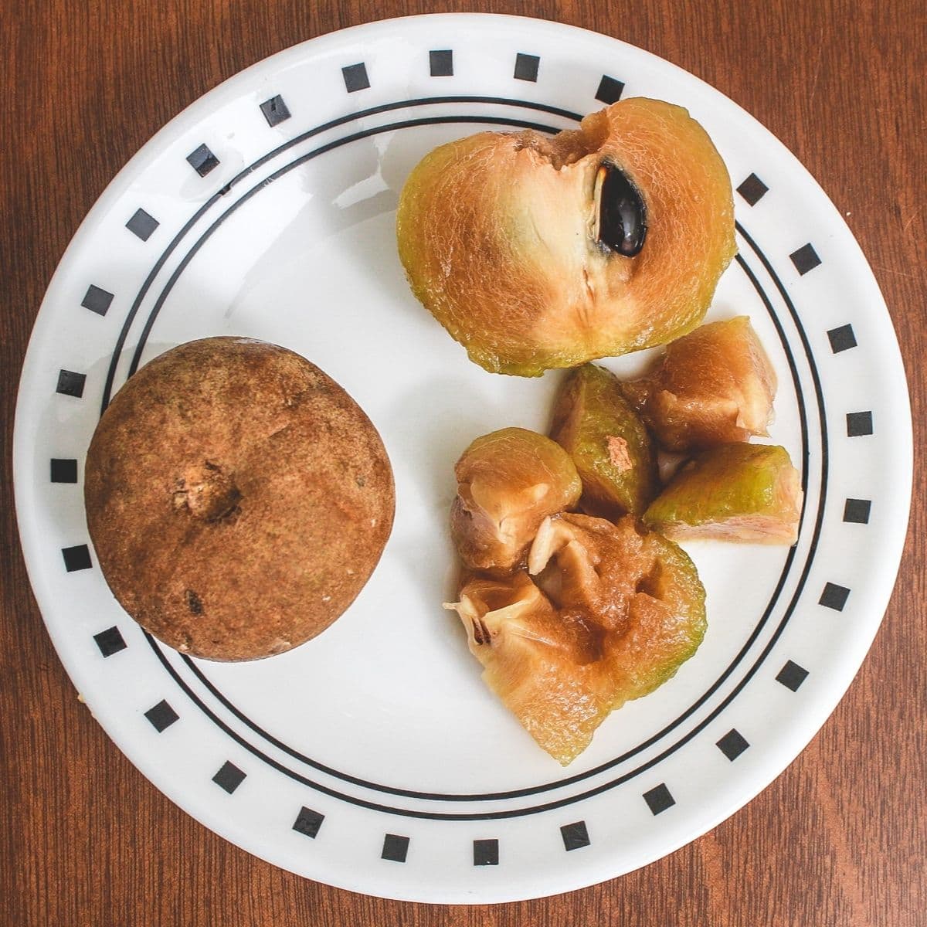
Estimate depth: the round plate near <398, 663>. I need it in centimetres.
Around 24.0cm
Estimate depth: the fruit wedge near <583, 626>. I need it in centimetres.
Around 23.4cm
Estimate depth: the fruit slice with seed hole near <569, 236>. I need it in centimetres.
Around 21.4cm
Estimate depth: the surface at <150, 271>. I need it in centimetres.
Around 23.0cm
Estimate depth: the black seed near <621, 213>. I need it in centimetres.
Around 21.0cm
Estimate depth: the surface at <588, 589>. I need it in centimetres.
Around 22.9cm
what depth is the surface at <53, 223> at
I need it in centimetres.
Around 24.0cm
